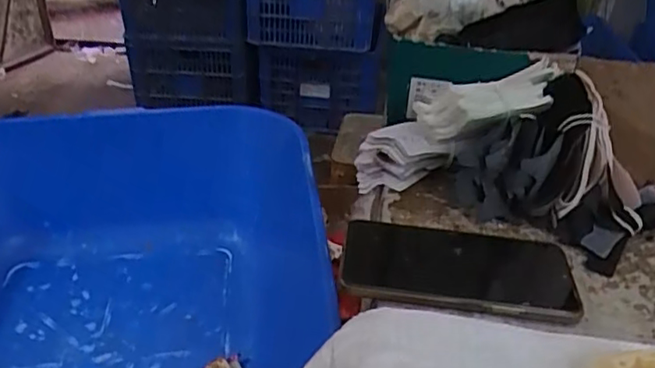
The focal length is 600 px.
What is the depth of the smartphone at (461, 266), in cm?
43.1
